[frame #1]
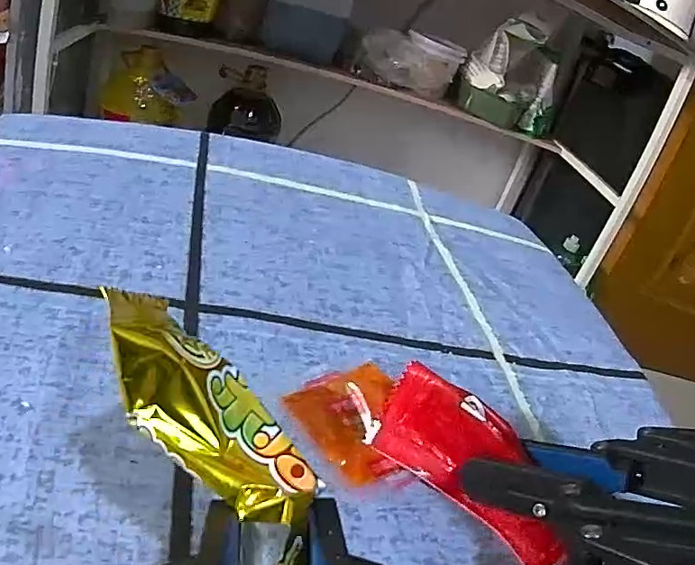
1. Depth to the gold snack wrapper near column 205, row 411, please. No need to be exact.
Measured from the camera, the gold snack wrapper near column 205, row 411 is 12 centimeters away.
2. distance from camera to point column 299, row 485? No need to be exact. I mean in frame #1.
Seen from the camera, point column 299, row 485 lies at a depth of 11 centimeters.
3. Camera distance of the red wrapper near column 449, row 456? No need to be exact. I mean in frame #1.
Relative to the camera, the red wrapper near column 449, row 456 sits at a depth of 19 centimeters.
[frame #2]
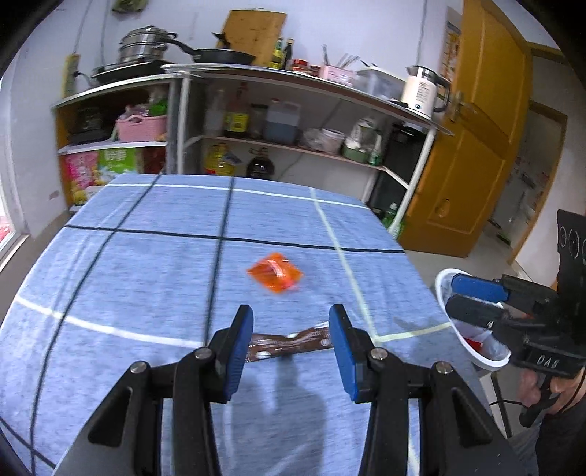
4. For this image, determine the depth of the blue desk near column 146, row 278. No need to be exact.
From the viewpoint of this photo, the blue desk near column 146, row 278 is 21 centimeters away.
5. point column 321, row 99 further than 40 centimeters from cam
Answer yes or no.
yes
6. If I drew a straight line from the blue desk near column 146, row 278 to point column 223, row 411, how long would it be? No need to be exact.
Taking depth into account, the blue desk near column 146, row 278 and point column 223, row 411 are 16 centimeters apart.
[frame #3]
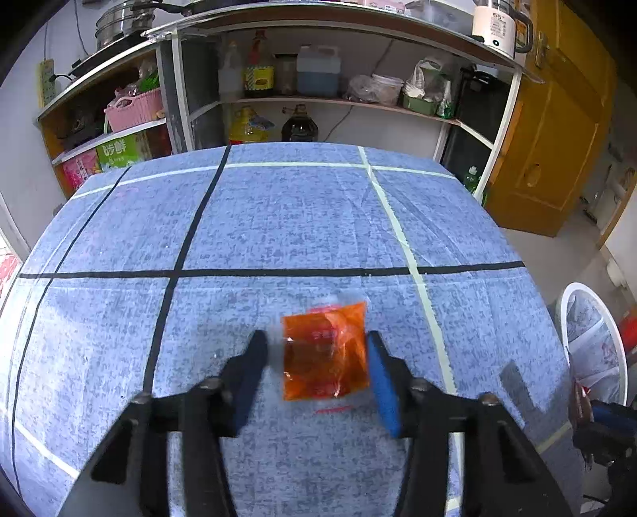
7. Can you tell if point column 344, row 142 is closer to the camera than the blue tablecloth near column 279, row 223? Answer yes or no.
no
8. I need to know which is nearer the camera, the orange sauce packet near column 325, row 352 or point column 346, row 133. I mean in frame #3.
Of the orange sauce packet near column 325, row 352 and point column 346, row 133, the one in front from the camera's view is the orange sauce packet near column 325, row 352.
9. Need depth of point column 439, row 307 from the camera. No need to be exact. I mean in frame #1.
The depth of point column 439, row 307 is 32 centimeters.
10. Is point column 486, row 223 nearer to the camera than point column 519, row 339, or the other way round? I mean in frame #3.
Looking at point column 519, row 339 and point column 486, row 223, what sits nearer the lens is point column 519, row 339.
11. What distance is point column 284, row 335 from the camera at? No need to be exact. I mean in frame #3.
Point column 284, row 335 has a depth from the camera of 12 centimeters.
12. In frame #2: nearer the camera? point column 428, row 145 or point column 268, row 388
Of point column 428, row 145 and point column 268, row 388, the shallower in depth is point column 268, row 388.
